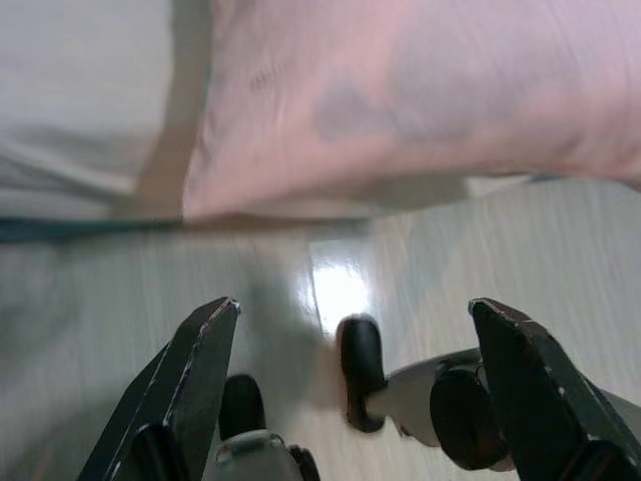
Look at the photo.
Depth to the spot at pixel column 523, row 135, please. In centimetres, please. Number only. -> 25.9
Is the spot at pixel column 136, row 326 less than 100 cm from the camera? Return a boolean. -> True
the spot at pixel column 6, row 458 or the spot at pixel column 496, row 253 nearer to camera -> spot at pixel column 6, row 458
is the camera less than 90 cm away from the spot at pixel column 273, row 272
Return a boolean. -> True
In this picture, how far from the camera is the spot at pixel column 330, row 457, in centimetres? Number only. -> 67.5
